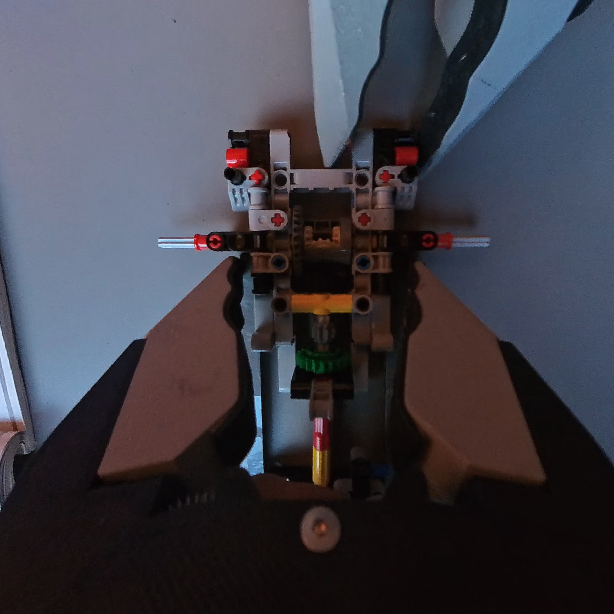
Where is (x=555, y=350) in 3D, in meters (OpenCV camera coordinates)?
(0.115, 0.020, 0.151)

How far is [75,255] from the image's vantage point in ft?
0.534

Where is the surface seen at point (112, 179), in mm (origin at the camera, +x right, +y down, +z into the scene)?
(-87, -58, 155)

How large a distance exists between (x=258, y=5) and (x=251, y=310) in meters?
0.129

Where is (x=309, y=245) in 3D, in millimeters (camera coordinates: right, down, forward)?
(1, -24, 132)

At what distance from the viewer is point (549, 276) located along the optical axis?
145 millimetres

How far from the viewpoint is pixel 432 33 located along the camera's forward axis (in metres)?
0.132

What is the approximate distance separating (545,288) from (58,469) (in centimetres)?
17.7

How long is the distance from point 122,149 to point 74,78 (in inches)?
1.38

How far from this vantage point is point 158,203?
0.510 ft

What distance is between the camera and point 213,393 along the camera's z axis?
78mm

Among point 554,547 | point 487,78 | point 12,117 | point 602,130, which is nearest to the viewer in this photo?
point 554,547

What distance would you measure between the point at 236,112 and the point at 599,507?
0.552 ft

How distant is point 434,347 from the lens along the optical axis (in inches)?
3.42

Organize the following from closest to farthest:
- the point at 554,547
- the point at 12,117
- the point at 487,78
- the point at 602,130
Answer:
the point at 554,547 → the point at 487,78 → the point at 602,130 → the point at 12,117

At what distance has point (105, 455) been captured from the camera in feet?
0.219

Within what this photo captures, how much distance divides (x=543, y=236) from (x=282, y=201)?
11.5cm

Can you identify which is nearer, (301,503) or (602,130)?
(301,503)

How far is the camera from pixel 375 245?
129 mm

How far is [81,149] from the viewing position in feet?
0.505

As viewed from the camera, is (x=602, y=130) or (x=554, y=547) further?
(x=602, y=130)

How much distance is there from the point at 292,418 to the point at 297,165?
0.119 metres
